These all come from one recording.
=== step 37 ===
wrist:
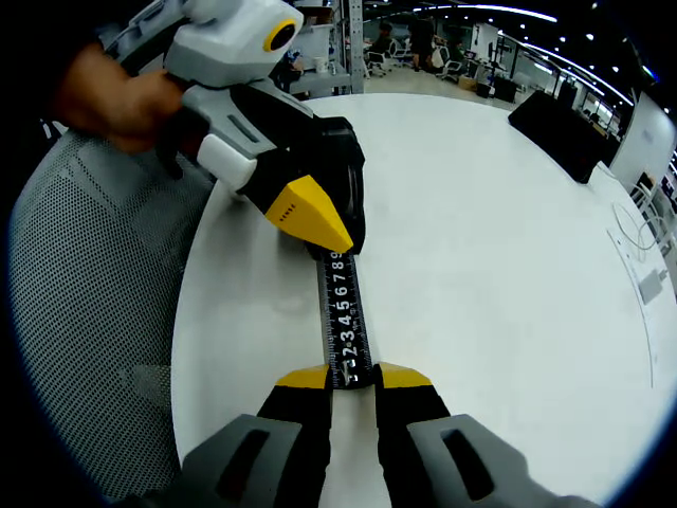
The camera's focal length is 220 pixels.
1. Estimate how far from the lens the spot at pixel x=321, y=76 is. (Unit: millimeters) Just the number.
724
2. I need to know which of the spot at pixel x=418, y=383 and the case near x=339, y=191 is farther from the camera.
case near x=339, y=191
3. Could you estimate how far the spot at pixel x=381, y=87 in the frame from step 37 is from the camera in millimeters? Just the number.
2642
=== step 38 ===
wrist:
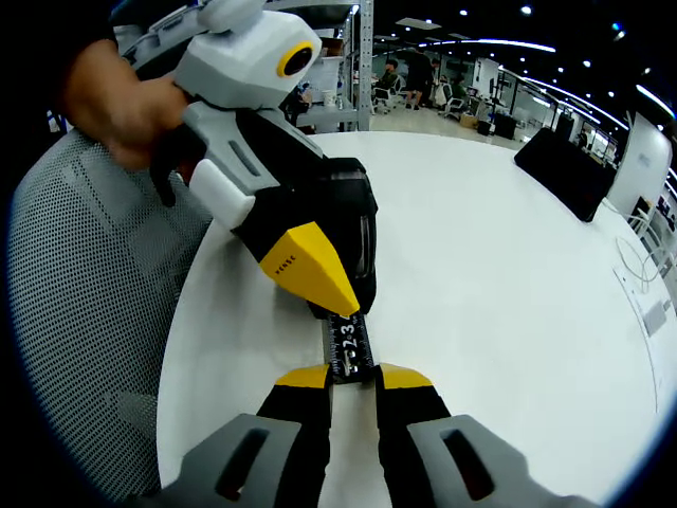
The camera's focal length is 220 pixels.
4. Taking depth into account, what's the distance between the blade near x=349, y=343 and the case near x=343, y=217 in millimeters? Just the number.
68
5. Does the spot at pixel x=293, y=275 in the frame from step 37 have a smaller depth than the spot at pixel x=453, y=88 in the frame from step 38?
yep
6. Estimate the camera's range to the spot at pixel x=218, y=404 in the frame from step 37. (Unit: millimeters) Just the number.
110
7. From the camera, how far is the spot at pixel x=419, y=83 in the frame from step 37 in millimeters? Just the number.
2902
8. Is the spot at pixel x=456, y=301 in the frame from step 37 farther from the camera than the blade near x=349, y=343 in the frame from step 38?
yep
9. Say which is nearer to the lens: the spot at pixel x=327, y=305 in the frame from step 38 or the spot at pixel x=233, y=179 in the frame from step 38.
spot at pixel x=233, y=179 in the frame from step 38
